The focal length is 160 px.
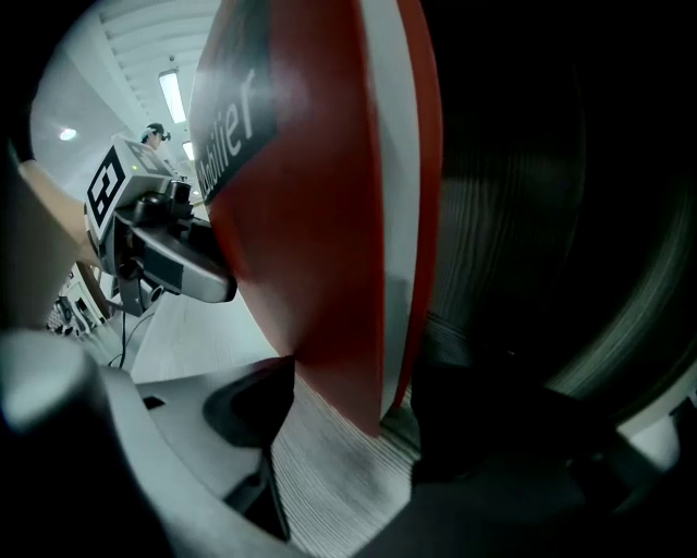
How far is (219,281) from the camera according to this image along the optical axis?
0.347 feet

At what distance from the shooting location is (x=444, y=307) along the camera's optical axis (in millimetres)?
187

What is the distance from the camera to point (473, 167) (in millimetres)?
105

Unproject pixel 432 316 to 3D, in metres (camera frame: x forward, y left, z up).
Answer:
(0.206, -0.110, -0.051)

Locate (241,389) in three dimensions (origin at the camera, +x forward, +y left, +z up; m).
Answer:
(0.044, 0.038, -0.038)

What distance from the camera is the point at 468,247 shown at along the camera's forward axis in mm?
139

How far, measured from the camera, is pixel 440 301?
190 millimetres

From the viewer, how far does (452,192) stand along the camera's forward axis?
0.131 m

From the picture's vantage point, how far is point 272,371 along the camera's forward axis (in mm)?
66

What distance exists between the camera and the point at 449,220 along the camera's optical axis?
5.73 inches

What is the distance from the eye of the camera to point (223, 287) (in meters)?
0.108
